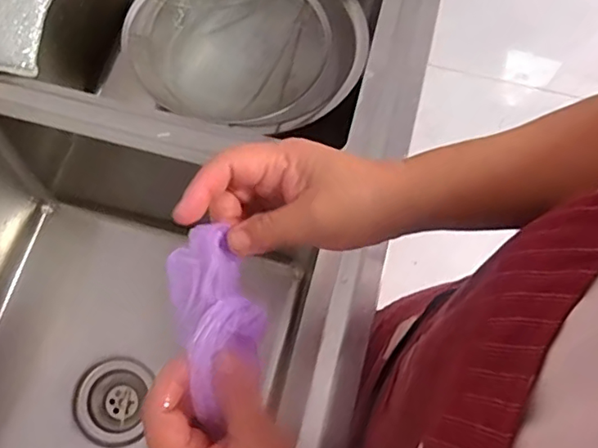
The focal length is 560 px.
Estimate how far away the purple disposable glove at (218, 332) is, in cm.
31.6
